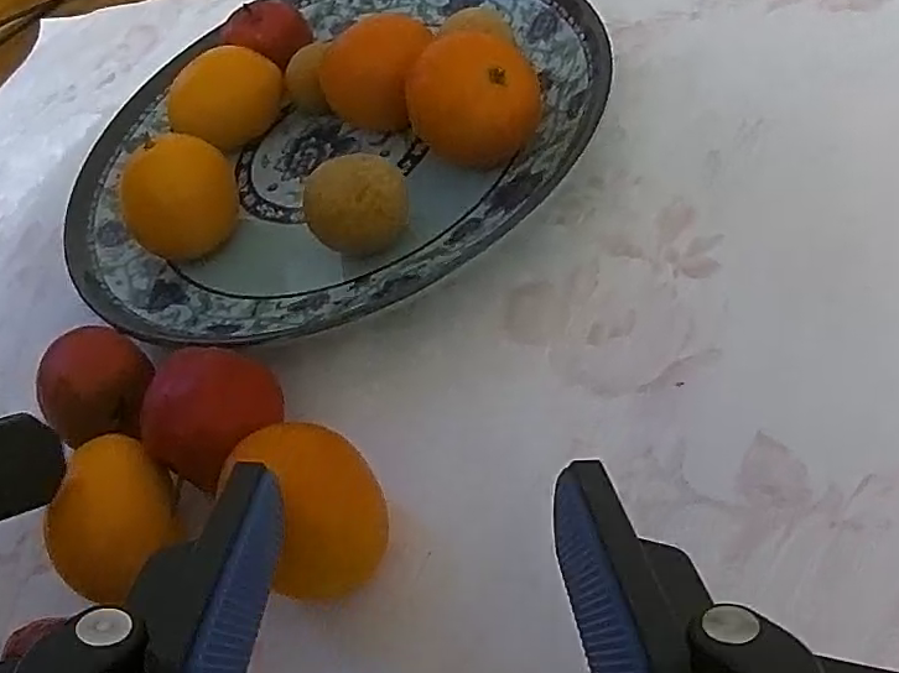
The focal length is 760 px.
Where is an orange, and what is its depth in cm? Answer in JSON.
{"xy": [472, 88], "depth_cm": 18.3}
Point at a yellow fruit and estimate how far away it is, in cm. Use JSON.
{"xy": [176, 188], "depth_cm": 19.9}
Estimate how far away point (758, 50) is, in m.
0.21
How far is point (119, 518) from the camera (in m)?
0.14
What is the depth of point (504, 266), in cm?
18.6
